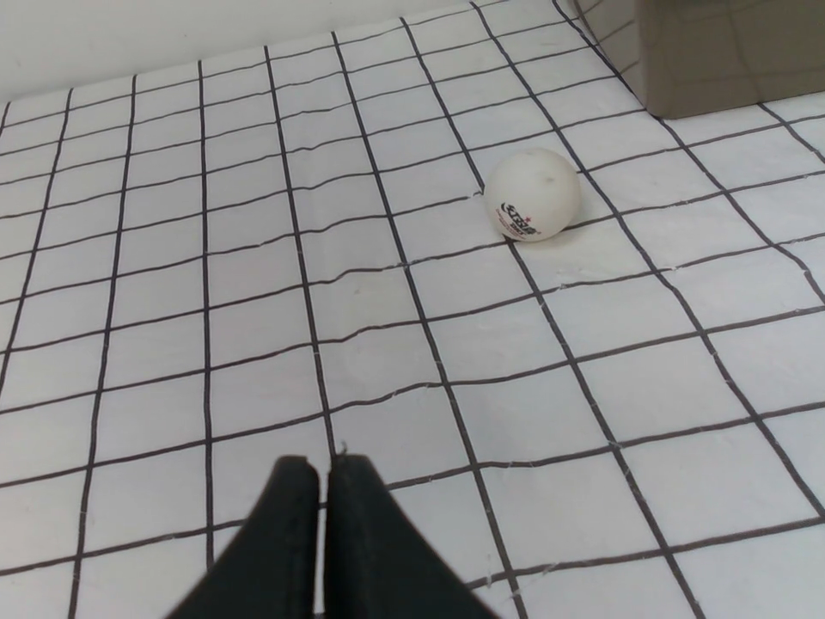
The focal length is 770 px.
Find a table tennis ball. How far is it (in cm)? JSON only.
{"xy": [532, 187], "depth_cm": 32.0}
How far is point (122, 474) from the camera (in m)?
0.29
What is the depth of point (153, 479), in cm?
28.5
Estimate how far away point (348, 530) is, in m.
0.09
